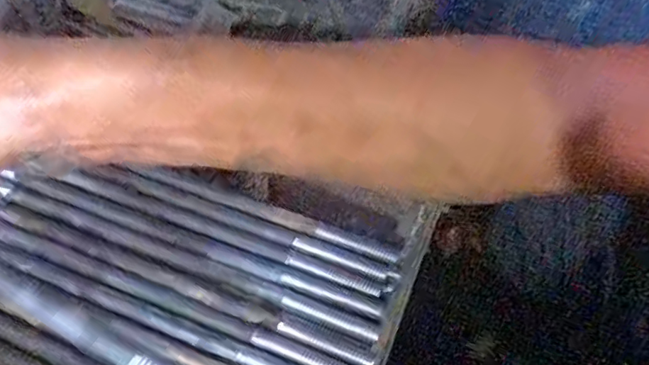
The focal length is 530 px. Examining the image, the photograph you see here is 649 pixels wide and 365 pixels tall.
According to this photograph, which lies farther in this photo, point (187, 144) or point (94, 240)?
point (94, 240)

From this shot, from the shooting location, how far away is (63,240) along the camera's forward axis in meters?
0.321

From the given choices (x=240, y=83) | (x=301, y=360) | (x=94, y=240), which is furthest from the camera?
(x=94, y=240)

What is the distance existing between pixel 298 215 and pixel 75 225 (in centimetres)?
13.8

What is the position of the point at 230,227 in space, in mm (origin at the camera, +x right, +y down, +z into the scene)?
(-59, 29, 331)

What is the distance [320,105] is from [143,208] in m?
0.164

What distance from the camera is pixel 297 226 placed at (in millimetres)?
331

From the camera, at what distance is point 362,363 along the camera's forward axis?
28.9 centimetres

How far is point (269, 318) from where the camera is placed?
300mm

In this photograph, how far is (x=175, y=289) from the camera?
30.6cm

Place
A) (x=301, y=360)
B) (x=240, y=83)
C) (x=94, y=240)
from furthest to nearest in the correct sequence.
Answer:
1. (x=94, y=240)
2. (x=301, y=360)
3. (x=240, y=83)

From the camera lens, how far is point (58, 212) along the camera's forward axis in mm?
331

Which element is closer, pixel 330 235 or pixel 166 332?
pixel 166 332

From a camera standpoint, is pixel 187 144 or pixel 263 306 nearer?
pixel 187 144

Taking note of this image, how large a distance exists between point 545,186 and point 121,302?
0.237m

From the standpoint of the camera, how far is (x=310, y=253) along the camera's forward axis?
0.322 metres

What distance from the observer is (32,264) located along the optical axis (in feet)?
1.016

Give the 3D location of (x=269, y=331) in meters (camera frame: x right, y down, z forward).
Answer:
(-0.031, 0.084, 0.297)

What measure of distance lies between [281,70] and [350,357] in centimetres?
16.2

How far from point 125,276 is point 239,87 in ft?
0.508

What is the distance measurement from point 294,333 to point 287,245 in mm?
54

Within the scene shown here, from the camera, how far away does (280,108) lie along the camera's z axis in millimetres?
226

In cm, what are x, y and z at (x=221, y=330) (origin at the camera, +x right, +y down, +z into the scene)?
(-5.8, 8.3, 29.5)
